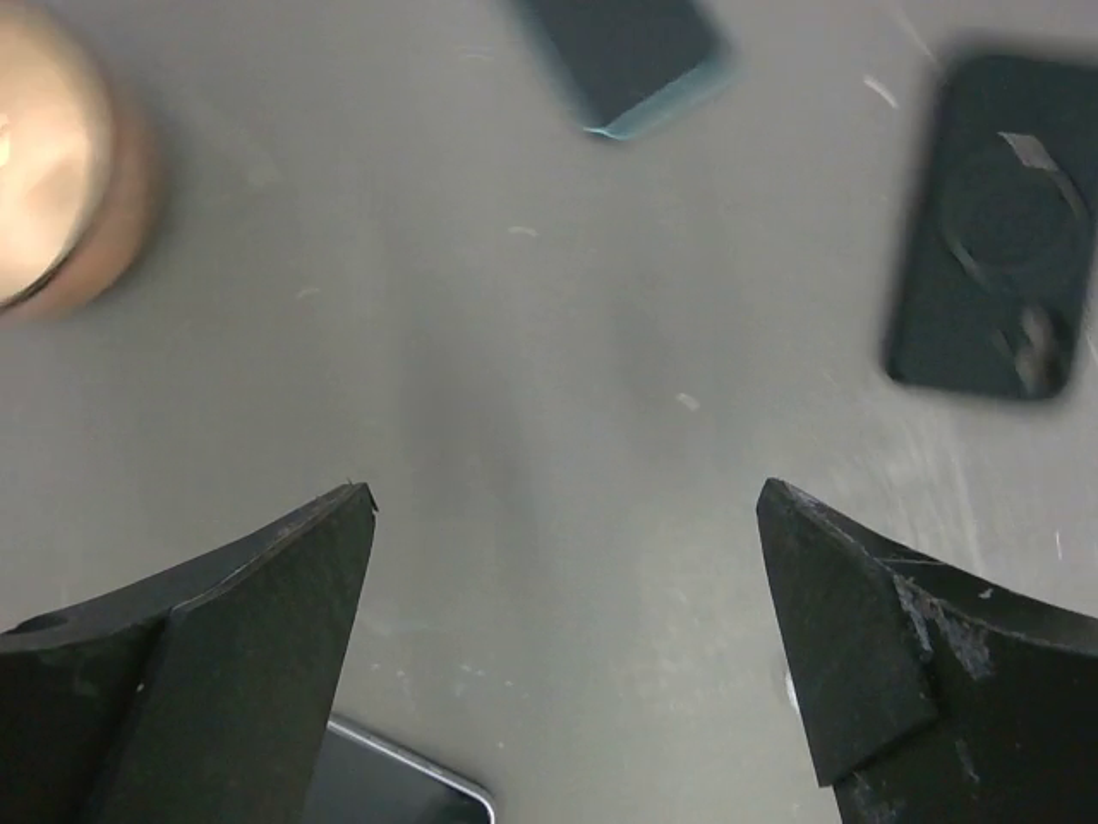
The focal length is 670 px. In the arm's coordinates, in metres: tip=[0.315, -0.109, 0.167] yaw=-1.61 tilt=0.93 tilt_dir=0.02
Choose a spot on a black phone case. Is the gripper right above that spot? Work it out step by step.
Black phone case: pixel (995, 224)
Spot straight below the gripper: (594, 475)
Gap right in the image: about 0.169 m
Gap up in the image: about 0.105 m
Image right, in the arm's axes = (cos(yaw), sin(yaw)) = (cos(-1.61), sin(-1.61)) = (-0.039, -0.999)
Image up, in the arm's axes = (-sin(yaw), cos(yaw)) = (0.999, -0.039)
Move = gap right * image right + gap up * image up = 0.169 * (-0.039, -0.999) + 0.105 * (0.999, -0.039) = (0.098, -0.173) m
Target = tip + move = (0.315, -0.109) + (0.098, -0.173) = (0.413, -0.282) m
Length of the move = sqrt(0.098^2 + (-0.173)^2) = 0.199 m
Lined up (within 0.02 m)? 0.199 >= 0.02, so no
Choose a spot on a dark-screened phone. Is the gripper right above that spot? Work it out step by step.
Dark-screened phone: pixel (404, 787)
Spot straight below the gripper: (594, 475)
Gap right in the image: about -0.088 m
Gap up in the image: about -0.143 m
Image right, in the arm's axes = (cos(yaw), sin(yaw)) = (cos(-1.61), sin(-1.61)) = (-0.039, -0.999)
Image up, in the arm's axes = (-sin(yaw), cos(yaw)) = (0.999, -0.039)
Move = gap right * image right + gap up * image up = -0.088 * (-0.039, -0.999) + (-0.143) * (0.999, -0.039) = (-0.139, 0.093) m
Target = tip + move = (0.315, -0.109) + (-0.139, 0.093) = (0.176, -0.016) m
Length of the move = sqrt((-0.139)^2 + 0.093^2) = 0.167 m
Lined up (within 0.02 m)? 0.167 >= 0.02, so no
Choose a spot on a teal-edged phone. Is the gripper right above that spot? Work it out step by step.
Teal-edged phone: pixel (627, 60)
Spot straight below the gripper: (594, 475)
Gap right in the image: about 0.017 m
Gap up in the image: about 0.184 m
Image right, in the arm's axes = (cos(yaw), sin(yaw)) = (cos(-1.61), sin(-1.61)) = (-0.039, -0.999)
Image up, in the arm's axes = (-sin(yaw), cos(yaw)) = (0.999, -0.039)
Move = gap right * image right + gap up * image up = 0.017 * (-0.039, -0.999) + 0.184 * (0.999, -0.039) = (0.183, -0.024) m
Target = tip + move = (0.315, -0.109) + (0.183, -0.024) = (0.498, -0.133) m
Length of the move = sqrt(0.183^2 + (-0.024)^2) = 0.185 m
Lined up (within 0.02 m)? 0.185 >= 0.02, so no
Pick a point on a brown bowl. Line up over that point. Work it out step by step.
Brown bowl: pixel (52, 155)
Spot straight below the gripper: (594, 475)
Gap right in the image: about -0.219 m
Gap up in the image: about 0.134 m
Image right, in the arm's axes = (cos(yaw), sin(yaw)) = (cos(-1.61), sin(-1.61)) = (-0.039, -0.999)
Image up, in the arm's axes = (-sin(yaw), cos(yaw)) = (0.999, -0.039)
Move = gap right * image right + gap up * image up = -0.219 * (-0.039, -0.999) + 0.134 * (0.999, -0.039) = (0.142, 0.214) m
Target = tip + move = (0.315, -0.109) + (0.142, 0.214) = (0.457, 0.105) m
Length of the move = sqrt(0.142^2 + 0.214^2) = 0.257 m
Lined up before the move (within 0.02 m)? 0.257 >= 0.02, so no
